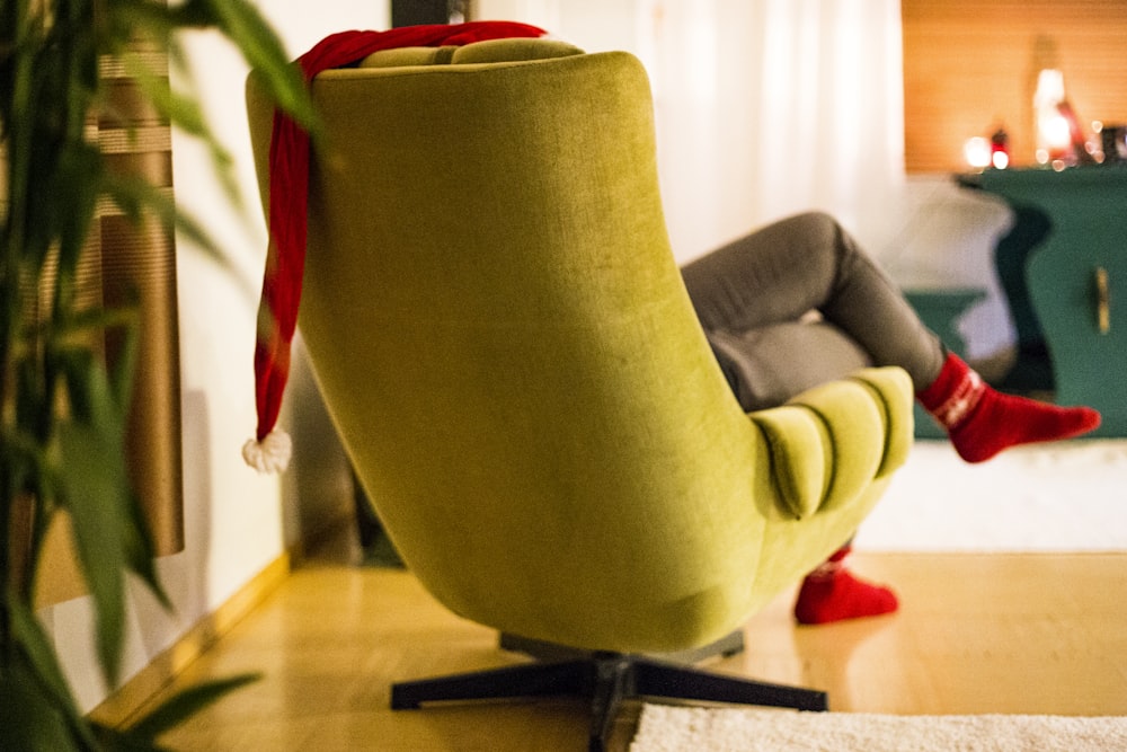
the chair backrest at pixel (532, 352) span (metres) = 0.8
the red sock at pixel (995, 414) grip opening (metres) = 0.1
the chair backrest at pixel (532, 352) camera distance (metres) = 2.2
